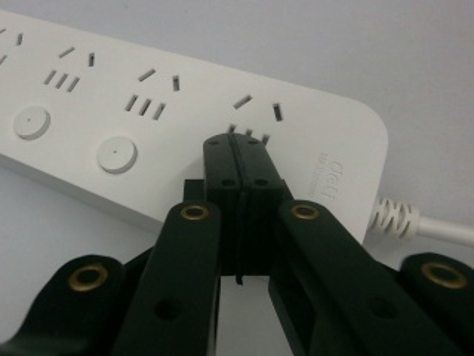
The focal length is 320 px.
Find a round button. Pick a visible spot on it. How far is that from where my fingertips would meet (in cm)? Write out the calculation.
Where the fingertips would meet: at (236, 184), depth ~ 11.2 cm
Round button: at (116, 155), depth ~ 11.9 cm
Ahead = object depth - fingertip depth = 11.9 - 11.2 = 0.7 cm
Right of the fingertips ~ -4.4 cm
Down from the fingertips ~ -1.1 cm
Distance = sqrt(ahead**2 + right**2 + down**2) = sqrt(0.7**2 + (-4.4)**2 + (-1.1)**2) = 4.6 cm
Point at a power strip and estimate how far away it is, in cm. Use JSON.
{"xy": [91, 109], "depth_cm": 13.2}
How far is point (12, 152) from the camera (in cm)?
12.9
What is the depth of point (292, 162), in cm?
11.4
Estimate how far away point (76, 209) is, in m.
0.149
